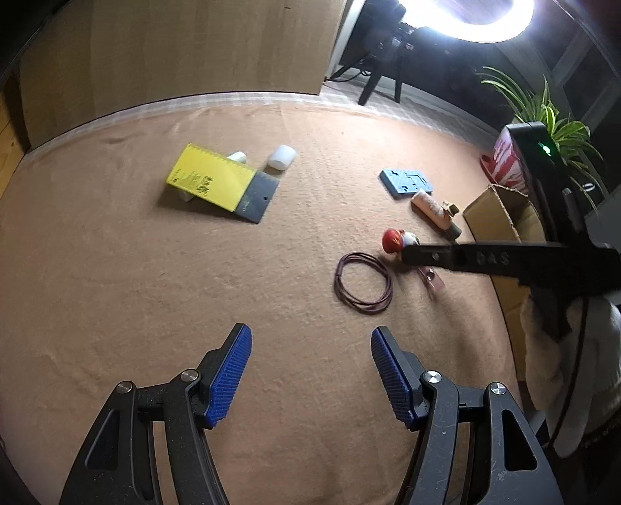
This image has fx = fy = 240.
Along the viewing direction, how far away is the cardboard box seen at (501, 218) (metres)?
0.228 m
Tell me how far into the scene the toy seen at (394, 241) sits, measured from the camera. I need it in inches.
8.0 in
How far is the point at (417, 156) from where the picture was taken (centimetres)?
32.4 cm
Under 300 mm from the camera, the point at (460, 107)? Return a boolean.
false
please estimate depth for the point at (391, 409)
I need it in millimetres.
160 mm
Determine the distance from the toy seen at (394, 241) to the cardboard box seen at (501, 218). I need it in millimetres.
170 mm
